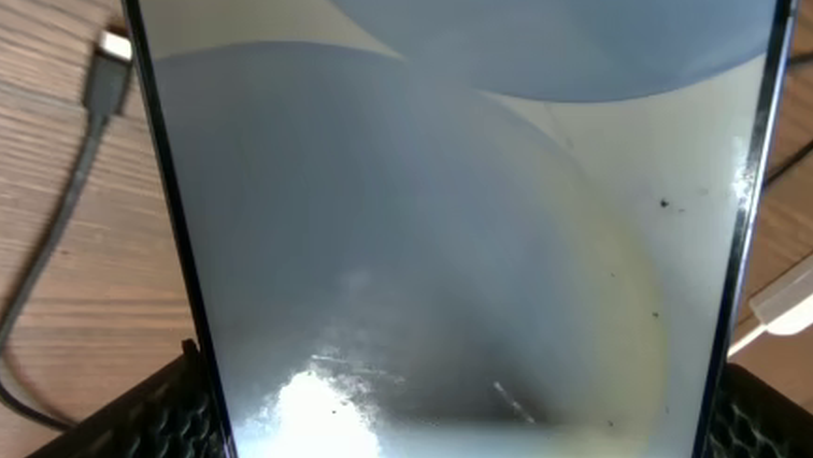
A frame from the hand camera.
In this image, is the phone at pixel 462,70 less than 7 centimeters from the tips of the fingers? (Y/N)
Y
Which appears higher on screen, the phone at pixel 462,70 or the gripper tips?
the phone at pixel 462,70
